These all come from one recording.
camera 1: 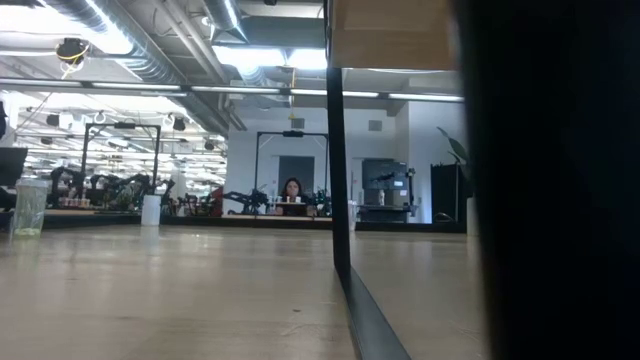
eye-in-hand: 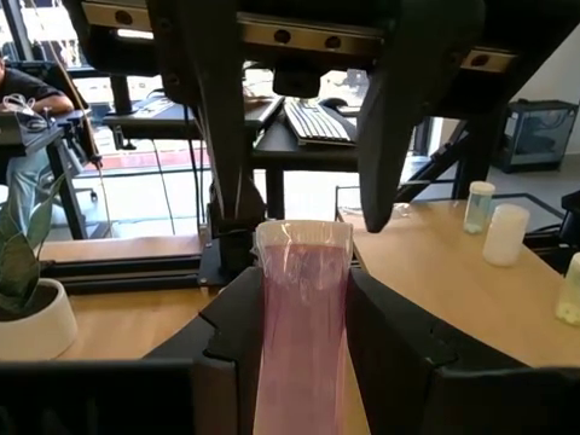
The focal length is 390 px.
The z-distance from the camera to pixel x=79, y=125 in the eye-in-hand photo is 208.2cm.
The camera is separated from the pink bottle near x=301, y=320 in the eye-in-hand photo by 10.6cm.
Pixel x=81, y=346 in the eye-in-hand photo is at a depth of 52.3cm.
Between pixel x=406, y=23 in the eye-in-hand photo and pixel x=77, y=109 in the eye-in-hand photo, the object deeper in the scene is pixel x=77, y=109 in the eye-in-hand photo.
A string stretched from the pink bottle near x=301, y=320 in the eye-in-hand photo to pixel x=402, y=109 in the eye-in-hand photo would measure 7.8cm.
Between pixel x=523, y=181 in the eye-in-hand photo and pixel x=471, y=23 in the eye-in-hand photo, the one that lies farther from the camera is pixel x=523, y=181 in the eye-in-hand photo.
